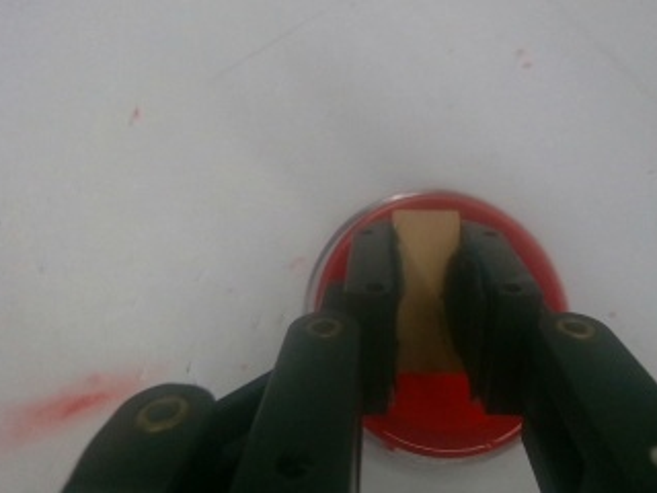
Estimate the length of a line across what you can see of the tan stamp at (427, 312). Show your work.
Physical size ≈ 3.6 cm
Opposite edges: (426, 210), (429, 372)
Apparent size = √((429 − 426)² + (372 − 210)²) = 162 px
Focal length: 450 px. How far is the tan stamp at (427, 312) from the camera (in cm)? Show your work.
Distance = focal length × physical size ÷ apparent size = 450 × 3.6 ÷ 162 = 10.0 cm
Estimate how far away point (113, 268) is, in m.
0.13
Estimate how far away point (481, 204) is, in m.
0.14
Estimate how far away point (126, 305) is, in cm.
12.9
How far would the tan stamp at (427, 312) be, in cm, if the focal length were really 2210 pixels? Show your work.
Distance = focal length × physical size ÷ apparent size = 2210 × 3.6 ÷ 162 = 49.1 cm
